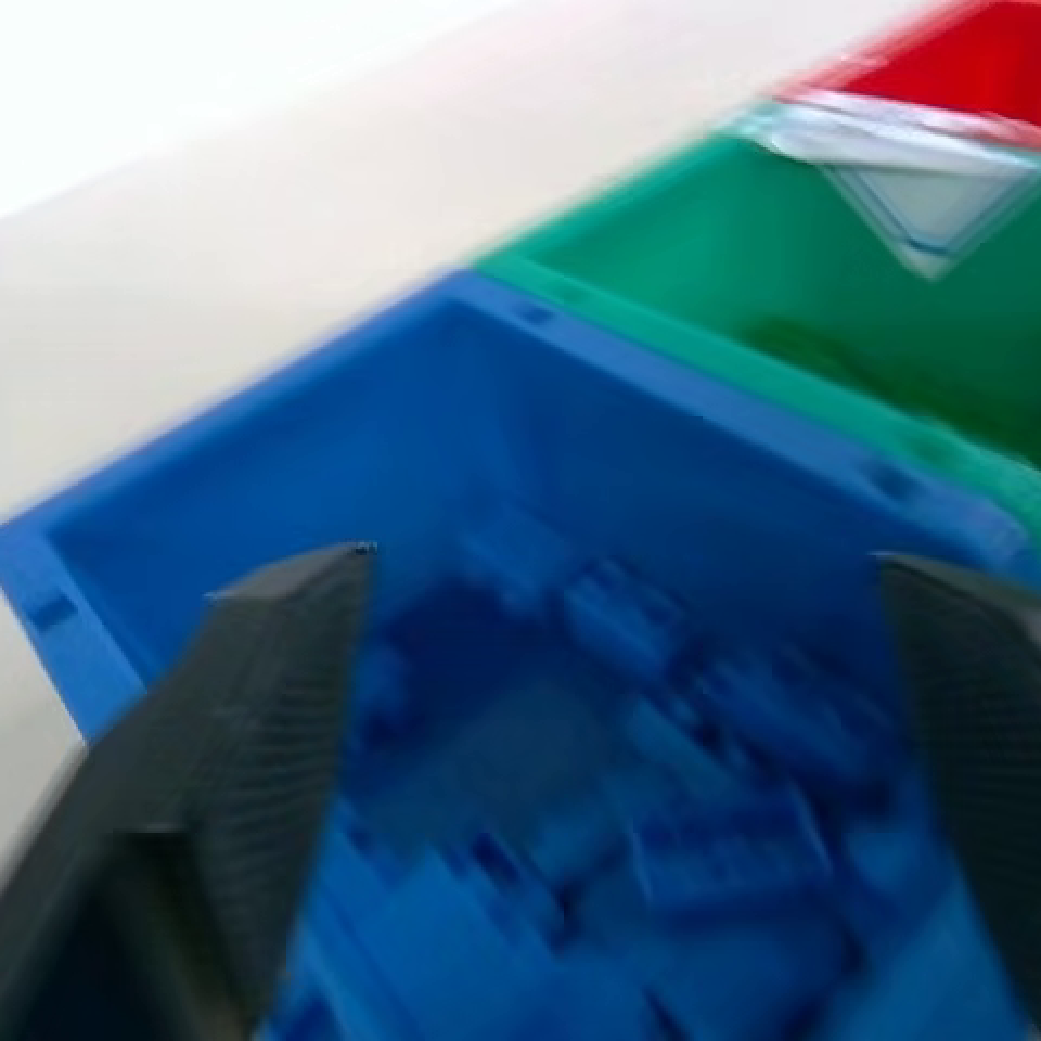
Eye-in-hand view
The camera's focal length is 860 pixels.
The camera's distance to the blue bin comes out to 8.8 inches.
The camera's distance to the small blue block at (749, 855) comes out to 6.5 inches.
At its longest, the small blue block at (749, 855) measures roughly 1.4 inches.
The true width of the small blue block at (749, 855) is 0.9 inches.
